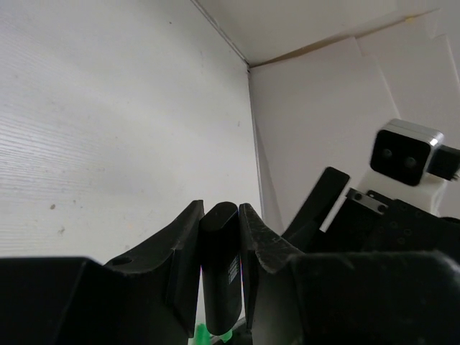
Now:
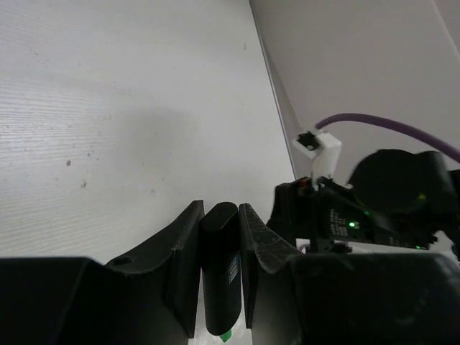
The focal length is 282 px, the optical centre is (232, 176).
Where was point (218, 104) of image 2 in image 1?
[205, 172]
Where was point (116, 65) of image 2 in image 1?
[122, 123]
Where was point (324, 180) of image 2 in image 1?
moved
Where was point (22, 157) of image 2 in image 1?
[10, 194]
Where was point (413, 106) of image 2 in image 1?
hidden
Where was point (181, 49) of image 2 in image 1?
[182, 118]
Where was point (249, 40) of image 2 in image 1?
[243, 119]
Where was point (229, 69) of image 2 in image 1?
[221, 142]
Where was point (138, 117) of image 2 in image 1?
[130, 173]
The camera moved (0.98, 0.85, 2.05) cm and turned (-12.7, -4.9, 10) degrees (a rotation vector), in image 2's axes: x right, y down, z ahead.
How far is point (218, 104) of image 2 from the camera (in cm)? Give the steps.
In image 1: (205, 172)
Lens distortion: small
Without the rotation = (205, 172) rotated by (12.7, 4.9, -10) degrees = (223, 111)
Disparity in y = 111 - 104 = 7 px, too small to triangulate
Depth by eye: about 53.0 cm
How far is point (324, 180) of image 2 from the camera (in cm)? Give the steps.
In image 1: it moved, so can't triangulate
Depth by eye: about 31.0 cm
